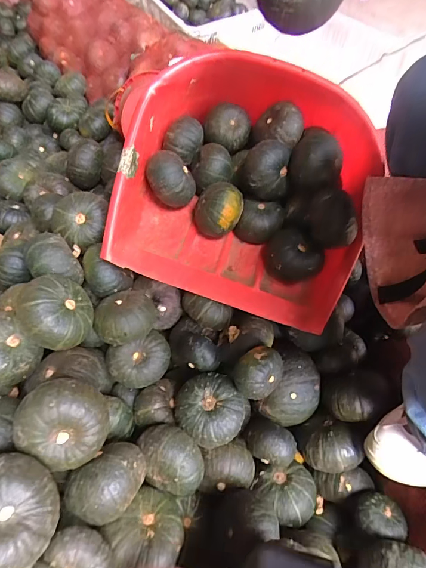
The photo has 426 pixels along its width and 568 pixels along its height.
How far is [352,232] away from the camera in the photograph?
0.58 m

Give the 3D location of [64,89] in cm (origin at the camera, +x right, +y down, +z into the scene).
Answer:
(-50.3, -65.8, 119.5)

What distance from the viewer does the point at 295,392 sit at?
1.953ft

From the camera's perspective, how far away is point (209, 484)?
1.863 ft

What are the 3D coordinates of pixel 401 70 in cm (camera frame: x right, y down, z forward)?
(62.2, -70.7, 117.0)

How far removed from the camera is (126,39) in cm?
128.5

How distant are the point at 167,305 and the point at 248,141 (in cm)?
38.3

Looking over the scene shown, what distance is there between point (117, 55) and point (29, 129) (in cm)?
42.7

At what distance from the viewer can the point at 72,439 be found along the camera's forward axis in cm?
44.3

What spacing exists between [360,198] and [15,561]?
0.77m

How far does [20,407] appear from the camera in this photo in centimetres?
44.1

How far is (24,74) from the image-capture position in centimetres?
135.8

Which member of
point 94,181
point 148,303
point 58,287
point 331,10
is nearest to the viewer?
point 331,10

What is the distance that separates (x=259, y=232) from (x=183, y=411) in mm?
352

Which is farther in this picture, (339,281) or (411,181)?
(339,281)

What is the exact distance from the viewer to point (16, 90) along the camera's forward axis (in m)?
1.13

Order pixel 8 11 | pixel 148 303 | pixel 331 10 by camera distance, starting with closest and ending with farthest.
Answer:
pixel 331 10 < pixel 148 303 < pixel 8 11

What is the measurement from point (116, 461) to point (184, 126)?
0.60 metres

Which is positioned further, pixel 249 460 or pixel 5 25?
pixel 5 25

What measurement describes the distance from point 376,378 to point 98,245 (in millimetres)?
545

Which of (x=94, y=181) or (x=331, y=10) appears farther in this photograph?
(x=94, y=181)

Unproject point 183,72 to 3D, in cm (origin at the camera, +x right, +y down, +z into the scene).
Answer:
(-5.3, -38.2, 64.0)

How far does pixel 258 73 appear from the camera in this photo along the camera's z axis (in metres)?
0.63
